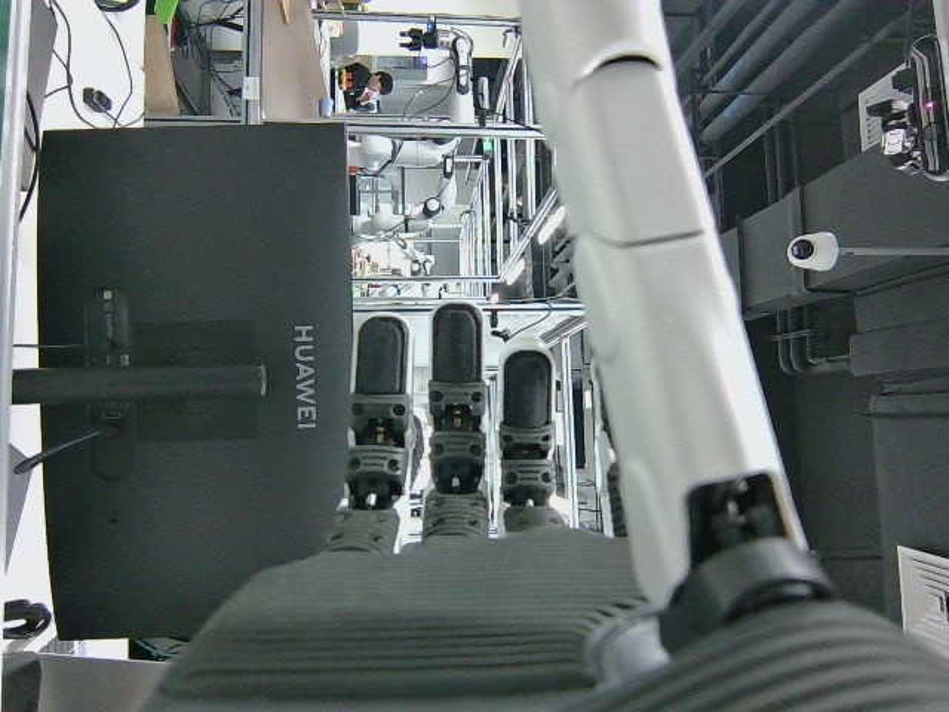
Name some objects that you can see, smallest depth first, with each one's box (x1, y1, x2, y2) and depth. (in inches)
black Huawei monitor: [39, 125, 351, 639]; 27.9 in
small black plastic object: [83, 88, 113, 113]; 40.7 in

